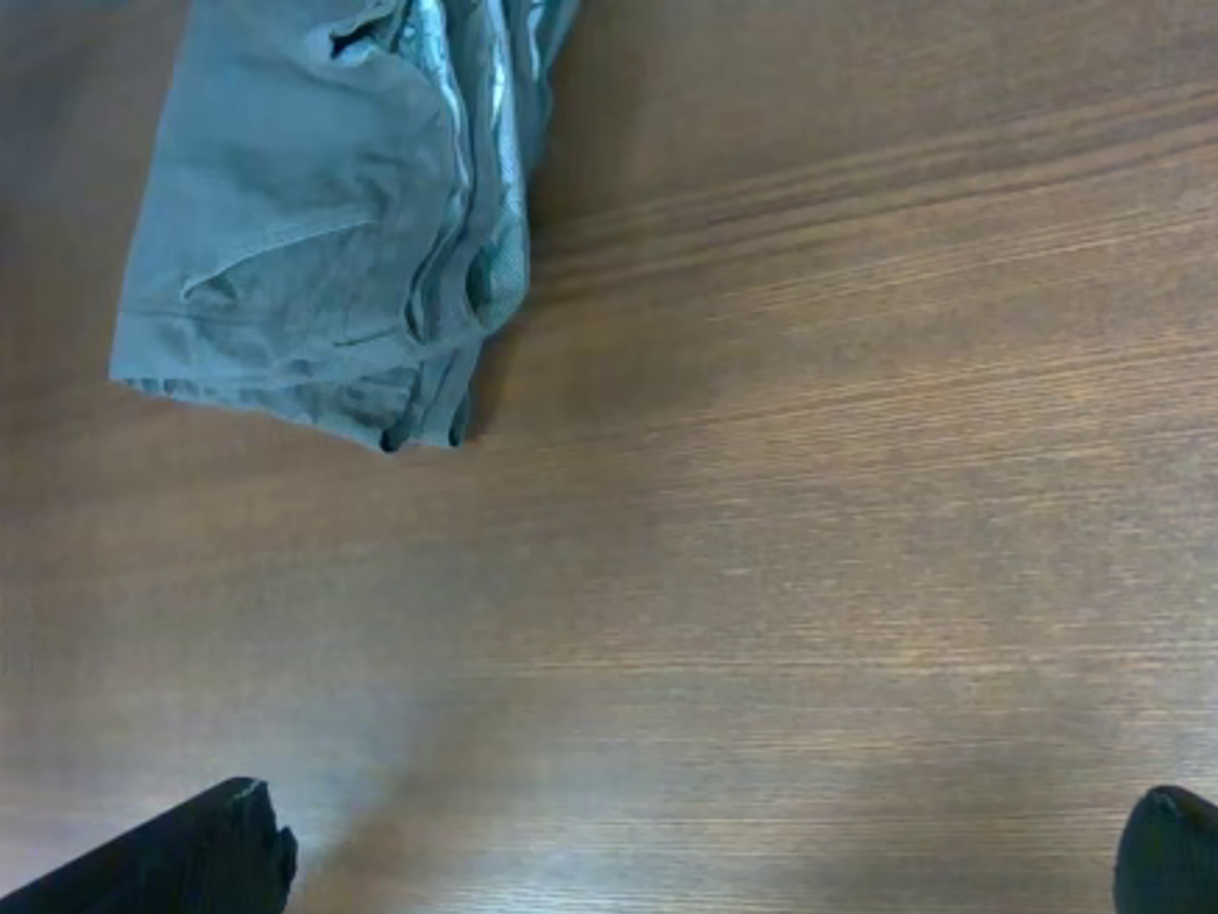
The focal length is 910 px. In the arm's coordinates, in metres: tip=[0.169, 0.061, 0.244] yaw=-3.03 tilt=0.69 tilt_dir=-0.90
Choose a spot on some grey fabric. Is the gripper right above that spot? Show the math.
Grey fabric: at (327, 266)
Going straight down, the gripper lands at: (986, 686)
Offset right in the picture ~ -0.296 m
Offset up in the picture ~ 0.195 m
Picture right, in the arm's axes = (cos(yaw), sin(yaw)) = (cos(-3.03), sin(-3.03)) = (-0.994, -0.111)
Picture up, in the arm's axes = (-sin(yaw), cos(yaw)) = (0.111, -0.994)
Move = offset right * picture right + offset up * picture up = -0.296 * (-0.994, -0.111) + 0.195 * (0.111, -0.994) = (0.316, -0.161) m
Goal = tip + move = (0.169, 0.061) + (0.316, -0.161) = (0.485, -0.100) m
Length of the move = sqrt(0.316**2 + (-0.161)**2) = 0.355 m
Lined up (within 0.02 m)? 0.355 >= 0.02, so no
